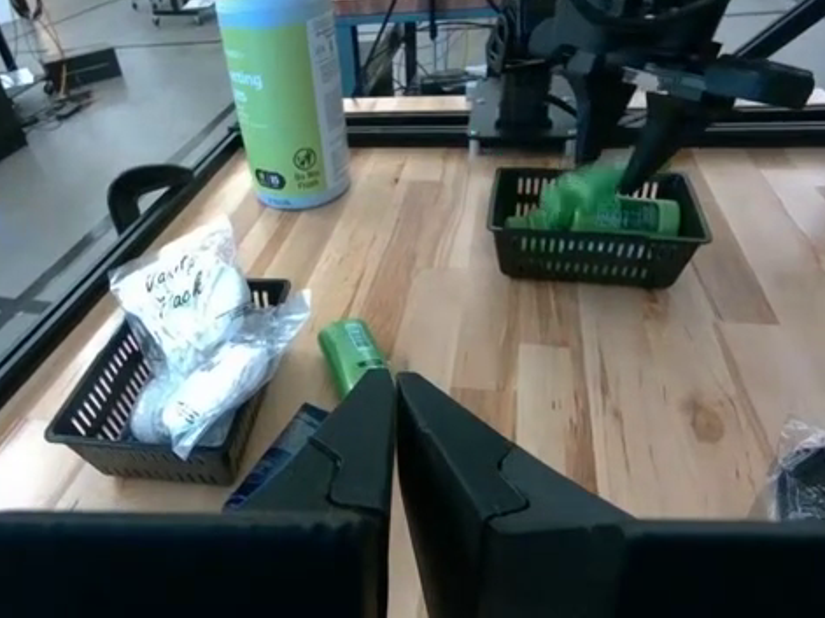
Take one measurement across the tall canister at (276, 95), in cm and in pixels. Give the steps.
Physical span ≈ 10.7 cm
Opposite edges: (235, 101), (341, 88)
Span in the image = √((341 - 235)² + (101 - 88)²) = 107 px
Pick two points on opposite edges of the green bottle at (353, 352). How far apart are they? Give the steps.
Physical span ≈ 3.6 cm
Opposite edges: (328, 363), (375, 344)
Span in the image = √((375 - 328)² + (363 - 344)²) = 51 px
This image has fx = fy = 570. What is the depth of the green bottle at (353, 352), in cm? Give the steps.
Depth = focal length · physical span / span in the image = 570 · 3.6 / 51 = 40.2 cm
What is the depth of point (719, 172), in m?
0.583
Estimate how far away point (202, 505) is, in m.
0.340
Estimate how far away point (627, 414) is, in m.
0.355
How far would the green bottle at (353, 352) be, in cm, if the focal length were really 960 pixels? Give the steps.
Depth = focal length · physical span / span in the image = 960 · 3.6 / 51 = 67.8 cm
